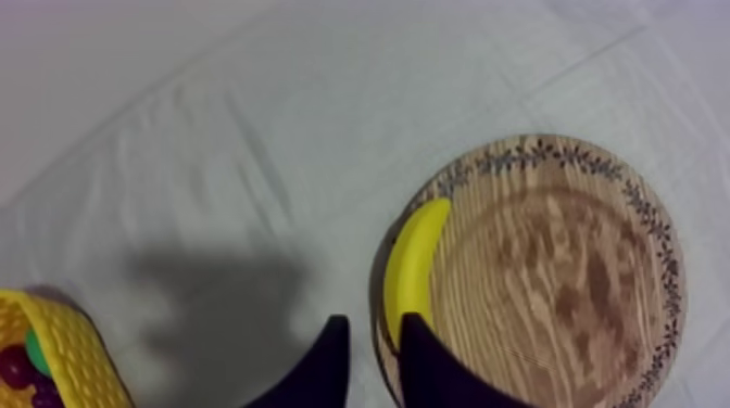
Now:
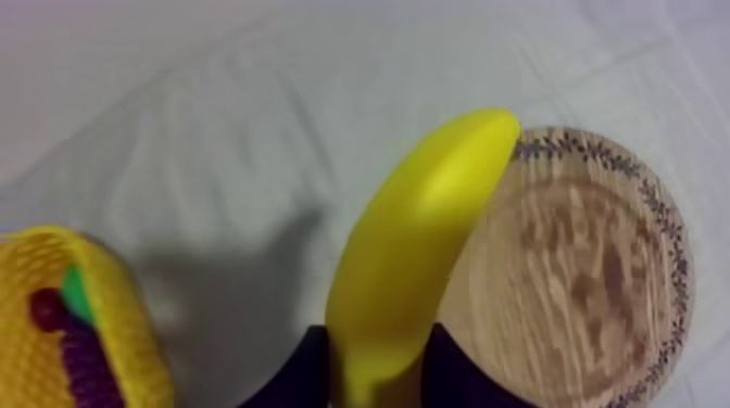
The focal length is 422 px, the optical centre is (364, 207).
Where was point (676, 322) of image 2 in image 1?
[669, 325]
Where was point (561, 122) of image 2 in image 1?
[533, 128]
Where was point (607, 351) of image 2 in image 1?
[597, 363]
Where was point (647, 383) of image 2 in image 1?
[642, 391]
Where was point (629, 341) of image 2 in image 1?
[620, 350]
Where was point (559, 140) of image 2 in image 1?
[533, 148]
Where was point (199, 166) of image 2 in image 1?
[151, 205]
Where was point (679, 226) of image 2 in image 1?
[667, 225]
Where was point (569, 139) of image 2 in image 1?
[543, 146]
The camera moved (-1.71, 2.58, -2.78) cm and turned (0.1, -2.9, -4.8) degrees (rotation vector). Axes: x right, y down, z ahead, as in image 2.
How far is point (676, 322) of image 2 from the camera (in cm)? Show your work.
In image 1: (669, 325)
Lens distortion: too large to triangulate
Depth by eye ≈ 35.3 cm
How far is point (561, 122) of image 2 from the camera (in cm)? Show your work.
In image 1: (533, 128)
Lens distortion: too large to triangulate
Depth by eye ≈ 39.9 cm
